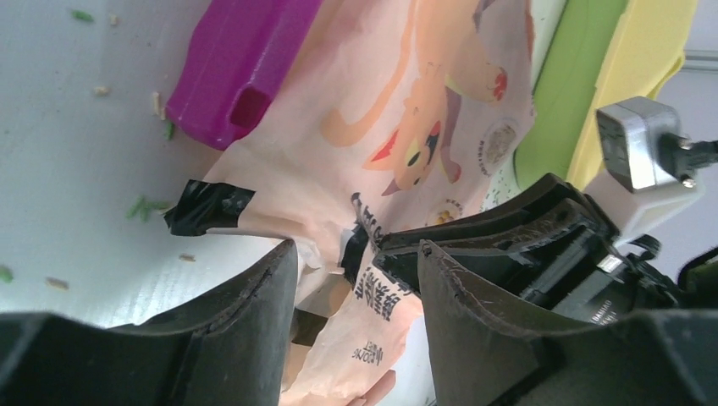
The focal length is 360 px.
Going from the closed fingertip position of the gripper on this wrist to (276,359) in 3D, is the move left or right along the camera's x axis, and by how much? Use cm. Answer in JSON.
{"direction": "left", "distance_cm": 2.4}

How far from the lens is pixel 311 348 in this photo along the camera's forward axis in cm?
19.1

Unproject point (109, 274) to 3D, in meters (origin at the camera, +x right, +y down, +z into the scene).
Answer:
(-0.078, 0.022, 0.111)

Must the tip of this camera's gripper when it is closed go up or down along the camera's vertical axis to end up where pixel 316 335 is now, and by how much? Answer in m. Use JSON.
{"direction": "down", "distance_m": 0.053}

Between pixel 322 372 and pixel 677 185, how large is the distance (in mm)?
209

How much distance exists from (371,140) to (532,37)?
0.626 feet

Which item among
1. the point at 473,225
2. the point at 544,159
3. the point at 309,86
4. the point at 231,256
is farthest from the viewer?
the point at 544,159

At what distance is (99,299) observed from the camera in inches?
4.38

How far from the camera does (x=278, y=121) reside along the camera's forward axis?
11.6 cm

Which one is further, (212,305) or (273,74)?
(273,74)

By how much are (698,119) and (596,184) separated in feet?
2.238

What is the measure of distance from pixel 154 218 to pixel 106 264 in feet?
0.062

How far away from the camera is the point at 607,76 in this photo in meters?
0.434

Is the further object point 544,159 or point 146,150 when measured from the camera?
point 544,159

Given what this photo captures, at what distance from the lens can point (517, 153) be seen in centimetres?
51.0

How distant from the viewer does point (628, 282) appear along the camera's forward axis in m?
0.205

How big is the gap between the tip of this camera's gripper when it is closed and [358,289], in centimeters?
7.4

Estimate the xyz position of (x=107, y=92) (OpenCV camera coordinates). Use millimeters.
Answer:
(-68, -30, 97)

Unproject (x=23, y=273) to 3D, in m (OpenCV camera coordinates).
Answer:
(-0.088, 0.018, 0.094)

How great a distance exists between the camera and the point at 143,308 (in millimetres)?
124

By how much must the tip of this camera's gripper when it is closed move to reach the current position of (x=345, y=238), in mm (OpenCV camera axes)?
(-6, -1, 34)

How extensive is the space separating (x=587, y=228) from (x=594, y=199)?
0.155 ft

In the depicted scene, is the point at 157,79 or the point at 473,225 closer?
the point at 157,79

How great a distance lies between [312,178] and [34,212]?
0.084 m

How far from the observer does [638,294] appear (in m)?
0.206

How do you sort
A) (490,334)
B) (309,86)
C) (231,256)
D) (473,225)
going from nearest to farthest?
(490,334), (309,86), (231,256), (473,225)

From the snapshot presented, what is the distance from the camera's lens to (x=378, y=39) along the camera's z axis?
0.462 feet
